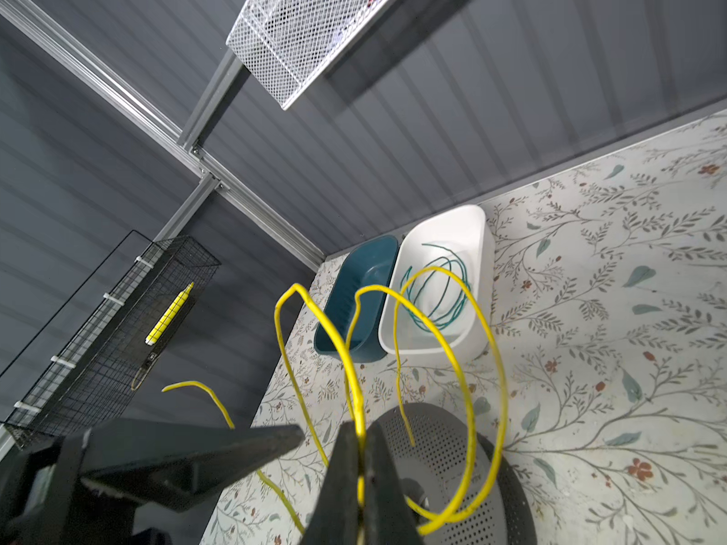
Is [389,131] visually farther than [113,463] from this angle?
Yes

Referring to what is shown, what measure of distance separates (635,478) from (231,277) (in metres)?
0.806

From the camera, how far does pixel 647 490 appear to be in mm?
252

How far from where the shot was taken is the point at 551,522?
0.281 m

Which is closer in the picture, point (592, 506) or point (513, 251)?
point (592, 506)

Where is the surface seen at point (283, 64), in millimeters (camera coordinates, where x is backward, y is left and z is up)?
(-396, 106, 257)

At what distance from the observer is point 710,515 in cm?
22.5

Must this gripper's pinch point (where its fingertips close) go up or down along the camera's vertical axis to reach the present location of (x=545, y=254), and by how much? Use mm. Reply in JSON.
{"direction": "up", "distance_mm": 73}

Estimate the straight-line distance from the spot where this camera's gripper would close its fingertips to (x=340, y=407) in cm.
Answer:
48.6

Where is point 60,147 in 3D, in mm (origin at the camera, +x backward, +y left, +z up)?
(-608, 610, 237)

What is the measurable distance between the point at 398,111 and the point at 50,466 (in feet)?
1.873

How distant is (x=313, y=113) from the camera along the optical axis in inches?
23.48

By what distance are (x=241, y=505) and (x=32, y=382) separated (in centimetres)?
41.7

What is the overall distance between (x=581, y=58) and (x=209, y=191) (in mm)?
790

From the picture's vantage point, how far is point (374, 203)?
0.740 metres

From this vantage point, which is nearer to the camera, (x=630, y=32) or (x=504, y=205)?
(x=630, y=32)

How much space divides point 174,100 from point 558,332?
2.762 ft

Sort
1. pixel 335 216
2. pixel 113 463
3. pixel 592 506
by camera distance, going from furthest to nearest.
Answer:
pixel 335 216 → pixel 592 506 → pixel 113 463

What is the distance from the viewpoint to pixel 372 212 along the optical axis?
2.528ft

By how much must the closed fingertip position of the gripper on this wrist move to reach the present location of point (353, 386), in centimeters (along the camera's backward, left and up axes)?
(0.6, 0.2, 1.8)

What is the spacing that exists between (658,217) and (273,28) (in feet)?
1.641

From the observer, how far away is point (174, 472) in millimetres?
139

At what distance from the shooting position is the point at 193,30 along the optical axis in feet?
1.755

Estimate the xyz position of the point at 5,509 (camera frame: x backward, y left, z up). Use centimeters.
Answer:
(-10.7, 12.4, -7.7)

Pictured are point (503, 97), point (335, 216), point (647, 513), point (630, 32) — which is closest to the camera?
point (647, 513)

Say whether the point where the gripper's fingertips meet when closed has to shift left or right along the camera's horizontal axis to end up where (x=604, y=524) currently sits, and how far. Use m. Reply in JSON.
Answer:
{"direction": "right", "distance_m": 0.201}

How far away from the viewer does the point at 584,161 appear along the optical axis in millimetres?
479
